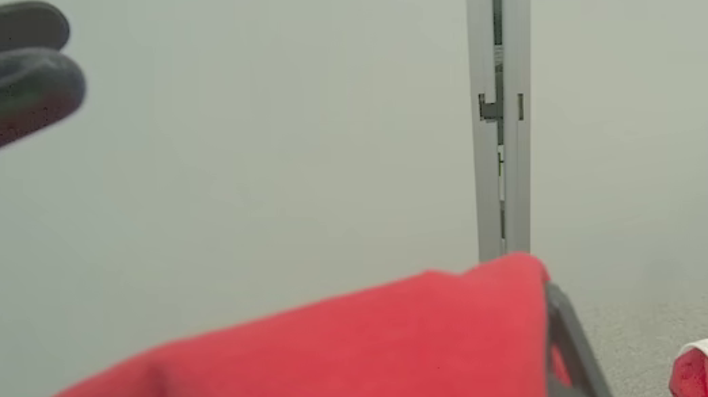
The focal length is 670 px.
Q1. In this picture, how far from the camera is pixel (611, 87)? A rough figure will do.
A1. 848 millimeters

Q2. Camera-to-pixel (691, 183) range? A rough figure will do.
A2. 874 millimeters

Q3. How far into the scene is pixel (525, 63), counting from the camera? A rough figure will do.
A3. 850 millimeters

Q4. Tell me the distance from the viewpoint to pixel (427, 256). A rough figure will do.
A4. 924 millimeters

